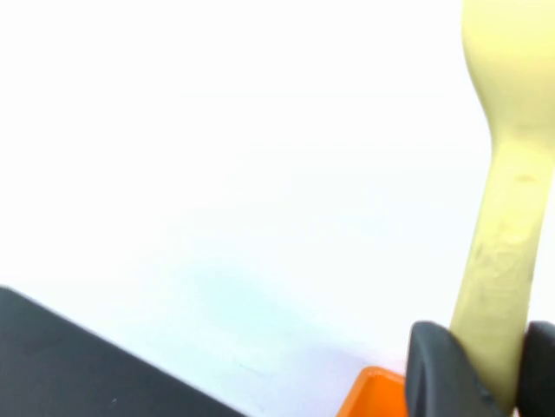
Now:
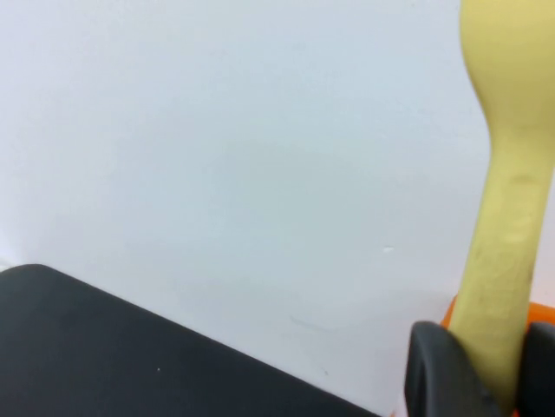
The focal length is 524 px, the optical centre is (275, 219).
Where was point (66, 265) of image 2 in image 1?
[27, 288]
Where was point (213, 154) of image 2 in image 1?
[173, 213]
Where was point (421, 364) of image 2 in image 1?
on the gripper
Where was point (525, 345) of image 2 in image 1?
on the gripper
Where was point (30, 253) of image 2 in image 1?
out of view
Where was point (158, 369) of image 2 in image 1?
[115, 396]
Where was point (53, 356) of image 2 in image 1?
[18, 381]
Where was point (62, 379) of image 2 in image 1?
[27, 404]
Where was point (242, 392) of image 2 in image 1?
out of view
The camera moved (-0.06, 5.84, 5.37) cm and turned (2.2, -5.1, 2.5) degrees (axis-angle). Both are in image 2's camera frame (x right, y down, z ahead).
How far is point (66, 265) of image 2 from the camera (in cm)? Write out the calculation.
In image 1: (27, 288)
Lens distortion: small
Without the rotation = (27, 288) rotated by (-2.2, 5.1, -2.5) degrees = (84, 315)
Disparity in y = 315 - 265 = 50 px
Pixels from centre = 315 - 219 = 96 px
Depth = (focal length × move down - pixels from centre × move ahead) / disparity = (524 × 5.84 - 96 × 5.37) / 50 = (3060.16 - 515.52) / 50 = 2544.64 / 50 = 50.9 cm
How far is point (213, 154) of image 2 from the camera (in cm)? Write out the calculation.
In image 1: (173, 213)
Lens distortion: small
Without the rotation = (173, 213) rotated by (-2.2, 5.1, -2.5) degrees = (221, 236)
Disparity in y = 236 - 154 = 82 px
Pixels from centre = 236 - 219 = 17 px
Depth = (focal length × move down - pixels from centre × move ahead) / disparity = (524 × 5.84 - 17 × 5.37) / 82 = (3060.16 - 91.29) / 82 = 2968.87 / 82 = 36.2 cm
